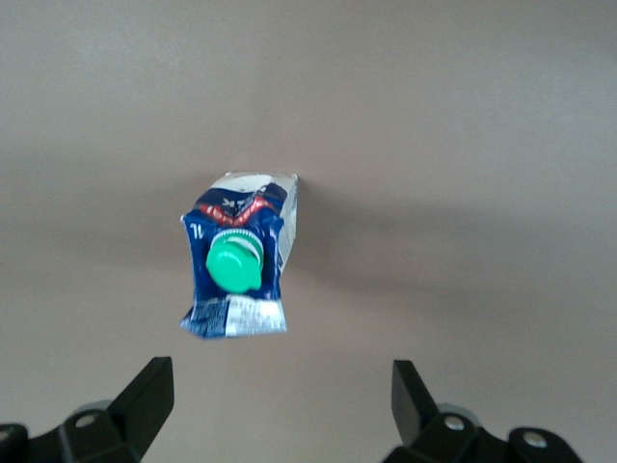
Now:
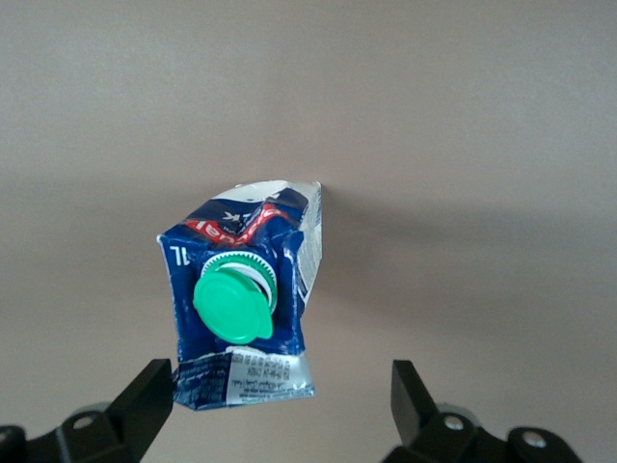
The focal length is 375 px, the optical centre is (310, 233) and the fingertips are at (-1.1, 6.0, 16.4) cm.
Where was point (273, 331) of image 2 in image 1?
[261, 283]
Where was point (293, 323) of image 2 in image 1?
[274, 281]
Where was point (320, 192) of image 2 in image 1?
[297, 183]
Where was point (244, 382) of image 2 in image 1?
[238, 320]
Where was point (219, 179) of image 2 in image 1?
[211, 168]
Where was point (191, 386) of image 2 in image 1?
[201, 321]
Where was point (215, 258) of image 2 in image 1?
[221, 234]
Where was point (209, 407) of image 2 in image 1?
[213, 337]
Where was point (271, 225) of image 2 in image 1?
[261, 213]
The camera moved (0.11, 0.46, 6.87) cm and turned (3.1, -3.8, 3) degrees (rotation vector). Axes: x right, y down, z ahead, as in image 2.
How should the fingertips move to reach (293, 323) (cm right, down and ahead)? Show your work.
In image 1: (274, 281)
Lens distortion: small
Corrected for the turn = (274, 281) rotated by (-3.1, 3.8, -3) degrees = (302, 303)
Parallax in y = 303 - 323 = -20 px
Pixels from centre = 303 - 233 = 70 px
Depth = (focal length × move down - pixels from centre × move ahead) / parallax = (375 × 0.46 - 70 × 6.87) / (-20) = (172.5 - 480.9) / (-20) = -308.4 / (-20) = 15.4 cm
Right of the camera = (x - centre x) × depth / focal length = (293 - 310) × 15.4 / 375 = -0.7 cm
Down from the camera = (y - centre y) × depth / focal length = (323 - 233) × 15.4 / 375 = 3.7 cm
Offset = (right, down, depth) - fingertips = (-0.7, 3.7, 15.4) - (-1.1, 6.0, 16.4) = (0.4, -2.3, -1.0) cm
Is that point where the fingertips would close? no
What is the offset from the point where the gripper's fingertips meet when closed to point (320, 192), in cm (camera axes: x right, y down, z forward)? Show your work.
In image 1: (297, 183)
Lens distortion: small
Corrected for the turn = (297, 183) rotated by (-3.1, 3.8, -3) degrees = (320, 204)
Parallax in y = 204 - 192 = 12 px
Pixels from centre = 204 - 233 = -29 px
Depth = (focal length × move down - pixels from centre × move ahead) / parallax = (375 × 0.46 - (-29) × 6.87) / 12 = (172.5 - (-199.23)) / 12 = 371.73 / 12 = 31.0 cm
Right of the camera = (x - centre x) × depth / focal length = (320 - 310) × 31.0 / 375 = 0.8 cm
Down from the camera = (y - centre y) × depth / focal length = (192 - 233) × 31.0 / 375 = -3.4 cm
Offset = (right, down, depth) - fingertips = (0.8, -3.4, 31.0) - (-1.1, 6.0, 16.4) = (1.9, -9.4, 14.6) cm
Is that point where the fingertips would close? no
